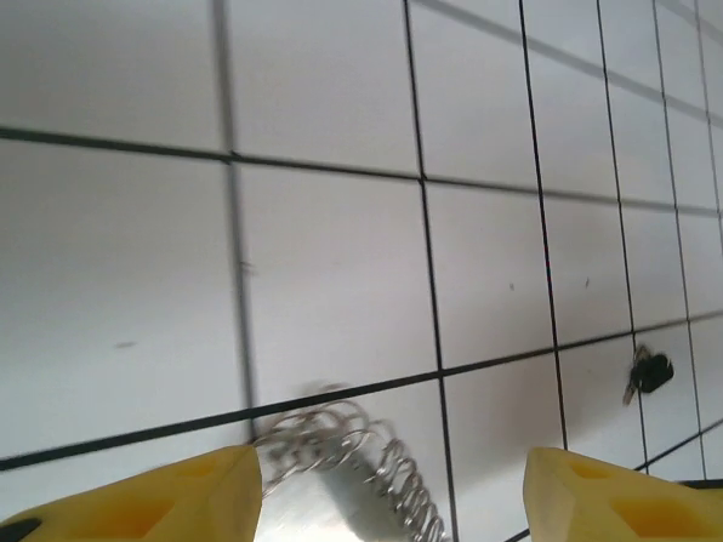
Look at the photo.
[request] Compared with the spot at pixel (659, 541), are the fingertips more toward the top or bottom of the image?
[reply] top
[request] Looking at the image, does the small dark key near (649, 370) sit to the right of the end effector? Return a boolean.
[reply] true
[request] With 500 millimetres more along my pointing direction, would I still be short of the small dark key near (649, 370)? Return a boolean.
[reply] false
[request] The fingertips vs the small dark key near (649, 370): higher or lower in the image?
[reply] lower
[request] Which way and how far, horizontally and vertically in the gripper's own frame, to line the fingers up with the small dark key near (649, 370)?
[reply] right: 195 millimetres; down: 138 millimetres
